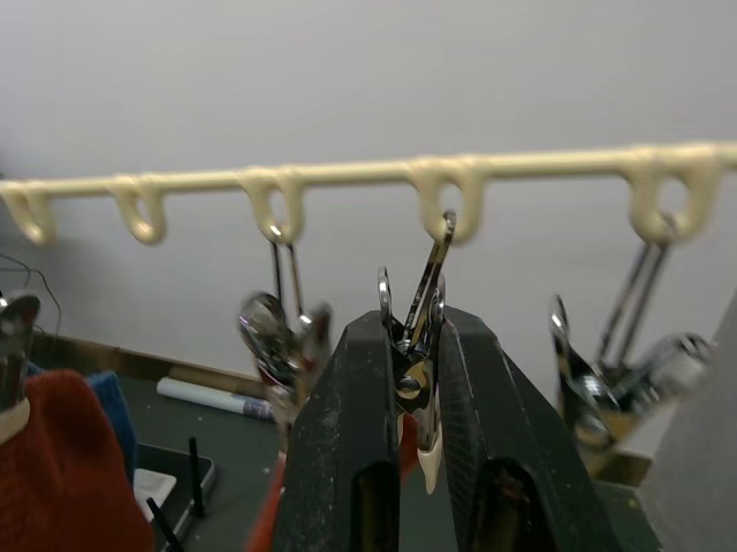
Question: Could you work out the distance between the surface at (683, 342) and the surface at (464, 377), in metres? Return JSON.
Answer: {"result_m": 0.053}

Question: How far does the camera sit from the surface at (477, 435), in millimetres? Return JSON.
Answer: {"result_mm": 63}

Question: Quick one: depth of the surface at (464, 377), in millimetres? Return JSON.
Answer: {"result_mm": 73}

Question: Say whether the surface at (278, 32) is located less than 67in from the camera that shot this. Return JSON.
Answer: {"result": true}

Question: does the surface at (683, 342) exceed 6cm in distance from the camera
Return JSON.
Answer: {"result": true}

